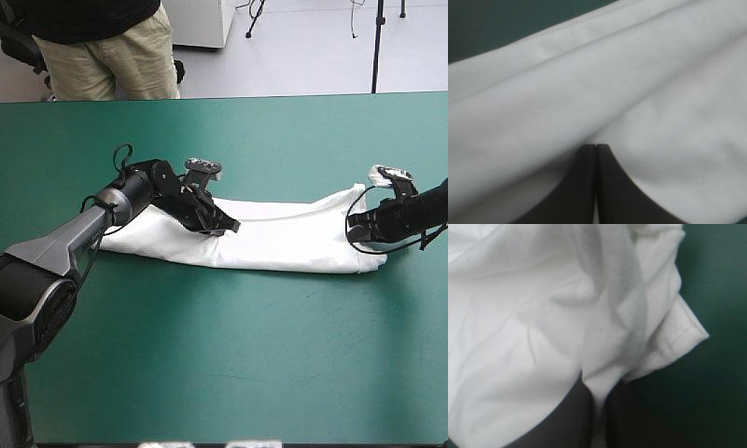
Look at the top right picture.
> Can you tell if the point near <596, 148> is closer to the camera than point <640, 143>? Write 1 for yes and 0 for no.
1
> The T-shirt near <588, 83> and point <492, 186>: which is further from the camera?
the T-shirt near <588, 83>
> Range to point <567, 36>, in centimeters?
approx. 13.5 centimeters
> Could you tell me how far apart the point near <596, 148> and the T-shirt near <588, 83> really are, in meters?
approx. 0.036 meters
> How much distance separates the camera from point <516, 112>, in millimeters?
approx. 112 millimeters
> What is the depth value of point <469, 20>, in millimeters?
approx. 119 millimeters
